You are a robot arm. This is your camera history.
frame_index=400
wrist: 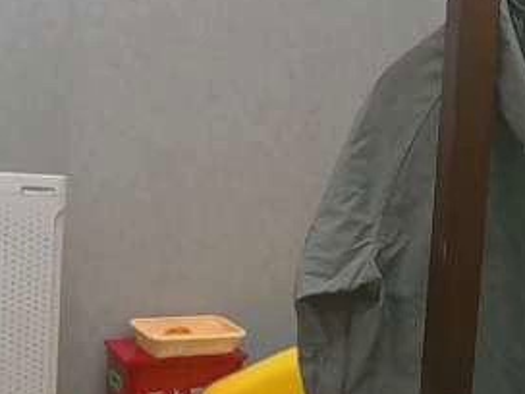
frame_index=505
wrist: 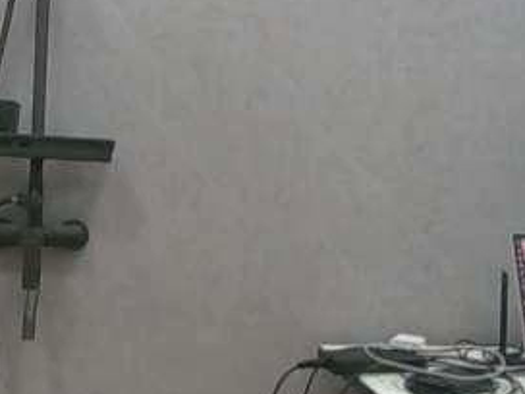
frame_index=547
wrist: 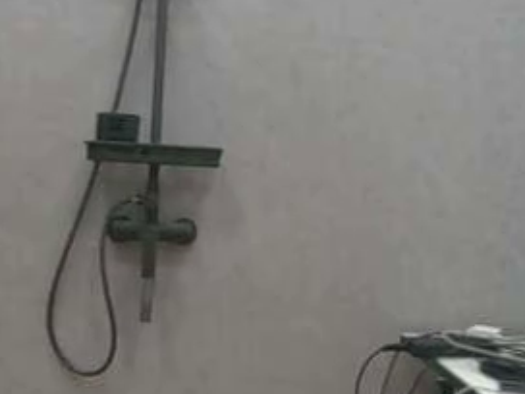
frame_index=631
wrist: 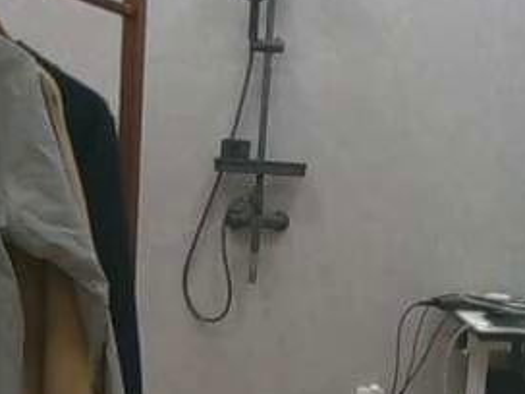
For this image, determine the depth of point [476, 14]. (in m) Roughly 2.38 metres.
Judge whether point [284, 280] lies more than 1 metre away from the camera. yes
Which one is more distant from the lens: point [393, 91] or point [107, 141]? My answer is point [393, 91].
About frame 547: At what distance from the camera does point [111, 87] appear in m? Depth: 1.66 metres.
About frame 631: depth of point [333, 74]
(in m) The depth is 2.39 metres.
